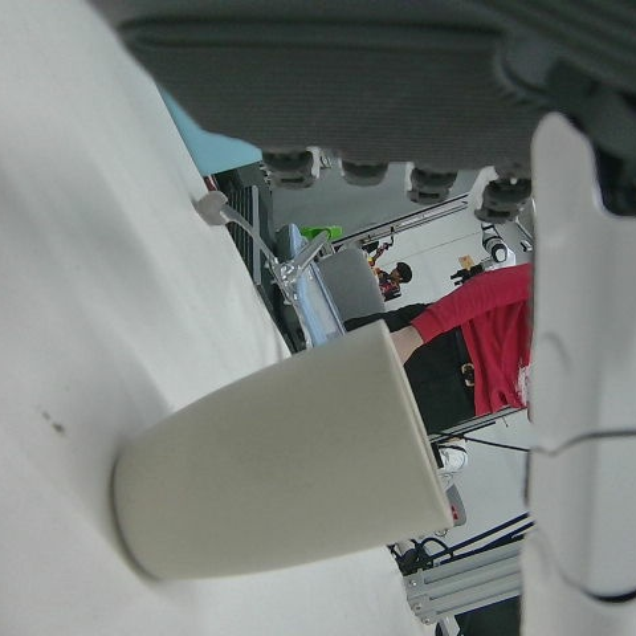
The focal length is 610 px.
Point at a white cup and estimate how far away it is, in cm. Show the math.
Pixel: (302, 463)
Edge pixels: (239, 381), (299, 562)
Span in the image = √((299 − 239)² + (562 − 381)²) = 191 px
Actual span ≈ 6.4 cm
Depth = focal length × actual span / span in the image = 610 × 6.4 / 191 = 20.4 cm
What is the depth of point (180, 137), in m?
0.45
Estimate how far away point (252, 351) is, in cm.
44.7
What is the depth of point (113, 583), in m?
0.20
